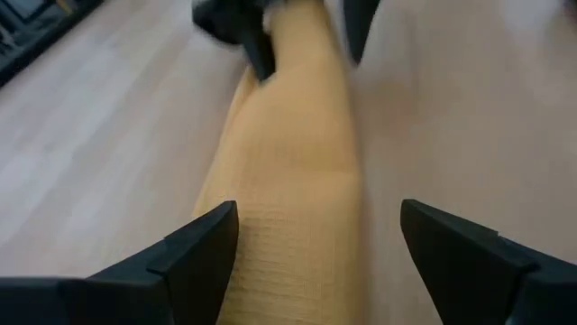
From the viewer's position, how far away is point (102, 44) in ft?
1.534

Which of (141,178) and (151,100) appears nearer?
(141,178)

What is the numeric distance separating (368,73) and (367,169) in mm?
104

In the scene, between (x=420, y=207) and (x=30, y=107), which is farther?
(x=30, y=107)

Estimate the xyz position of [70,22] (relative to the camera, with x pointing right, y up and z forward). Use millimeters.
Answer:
(-450, 293, 590)

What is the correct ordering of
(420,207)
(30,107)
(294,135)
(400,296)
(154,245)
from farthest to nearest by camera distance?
(30,107), (294,135), (400,296), (420,207), (154,245)

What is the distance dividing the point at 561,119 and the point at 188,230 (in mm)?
224

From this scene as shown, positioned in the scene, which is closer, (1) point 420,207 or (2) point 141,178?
(1) point 420,207

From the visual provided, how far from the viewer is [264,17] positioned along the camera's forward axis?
26.7 cm

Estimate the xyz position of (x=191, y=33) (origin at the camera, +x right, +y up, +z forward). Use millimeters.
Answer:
(-138, 183, 403)

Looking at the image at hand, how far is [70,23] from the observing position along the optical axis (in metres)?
0.588

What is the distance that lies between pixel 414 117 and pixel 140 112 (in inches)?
10.57

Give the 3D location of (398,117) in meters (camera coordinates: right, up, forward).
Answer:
(0.079, 0.035, 0.213)

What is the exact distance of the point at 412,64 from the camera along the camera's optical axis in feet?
0.808

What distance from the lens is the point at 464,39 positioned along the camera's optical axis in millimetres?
249

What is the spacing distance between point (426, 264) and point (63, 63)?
1.901 feet

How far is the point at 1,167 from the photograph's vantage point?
0.312m

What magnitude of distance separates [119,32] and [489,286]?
58.6cm

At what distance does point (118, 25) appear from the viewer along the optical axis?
50.6cm

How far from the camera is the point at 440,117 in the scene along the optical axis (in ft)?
0.667

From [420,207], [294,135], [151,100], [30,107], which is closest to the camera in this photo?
[420,207]

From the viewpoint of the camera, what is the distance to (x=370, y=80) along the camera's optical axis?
9.73 inches

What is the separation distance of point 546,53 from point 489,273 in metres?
0.235
